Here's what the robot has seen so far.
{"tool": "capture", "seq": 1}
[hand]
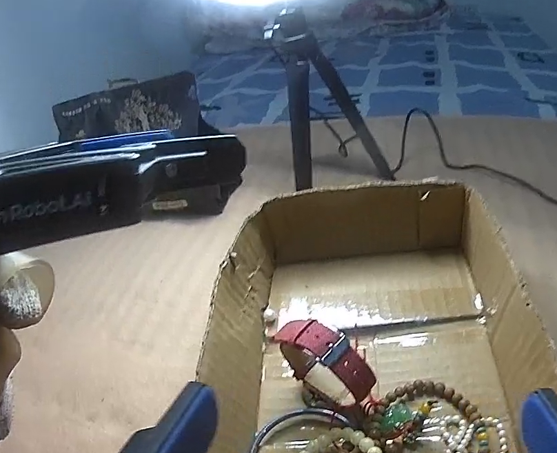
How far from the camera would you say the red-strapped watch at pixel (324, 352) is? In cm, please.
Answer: 21.0
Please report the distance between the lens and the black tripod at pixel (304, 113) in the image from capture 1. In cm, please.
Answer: 37.9
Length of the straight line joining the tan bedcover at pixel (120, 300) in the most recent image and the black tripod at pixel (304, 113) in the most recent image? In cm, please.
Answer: 24.1
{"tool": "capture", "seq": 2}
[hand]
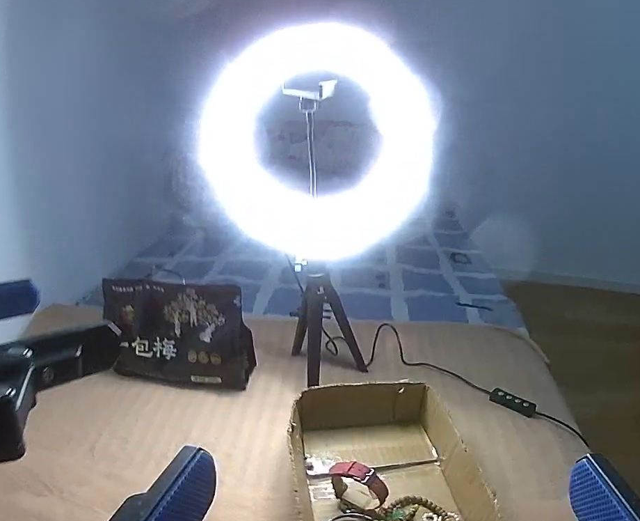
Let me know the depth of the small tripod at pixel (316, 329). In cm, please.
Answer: 57.4
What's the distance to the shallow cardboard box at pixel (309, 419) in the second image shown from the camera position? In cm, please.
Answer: 50.1
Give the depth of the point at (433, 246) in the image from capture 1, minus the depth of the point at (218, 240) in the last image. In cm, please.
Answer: -94.2
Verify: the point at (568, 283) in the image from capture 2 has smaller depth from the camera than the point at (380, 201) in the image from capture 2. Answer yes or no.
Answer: No.
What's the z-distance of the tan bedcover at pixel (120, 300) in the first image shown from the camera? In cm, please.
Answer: 37.8
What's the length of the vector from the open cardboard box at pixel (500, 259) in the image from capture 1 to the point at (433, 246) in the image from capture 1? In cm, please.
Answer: 9.1
